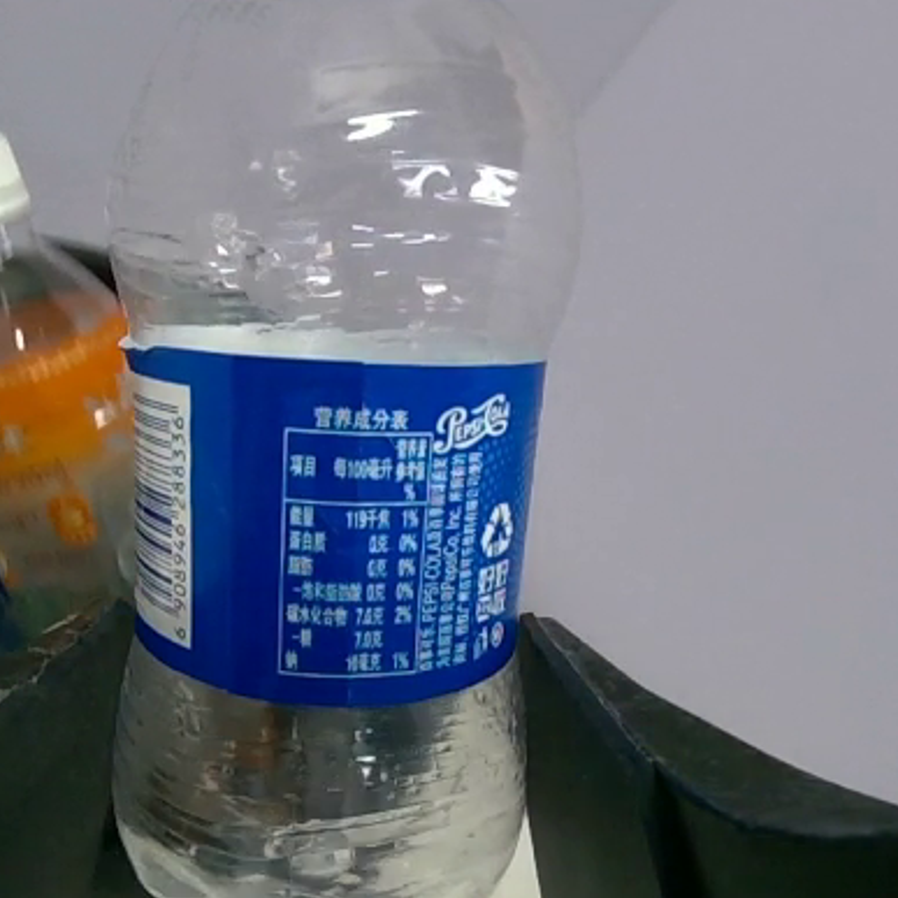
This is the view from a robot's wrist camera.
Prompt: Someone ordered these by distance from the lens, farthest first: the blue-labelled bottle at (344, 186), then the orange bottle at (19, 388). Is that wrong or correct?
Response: Wrong

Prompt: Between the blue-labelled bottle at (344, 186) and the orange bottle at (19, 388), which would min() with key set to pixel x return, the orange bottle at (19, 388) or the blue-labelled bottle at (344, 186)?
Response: The orange bottle

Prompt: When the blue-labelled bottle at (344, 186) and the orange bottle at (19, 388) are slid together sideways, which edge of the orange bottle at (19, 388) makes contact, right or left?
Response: Right

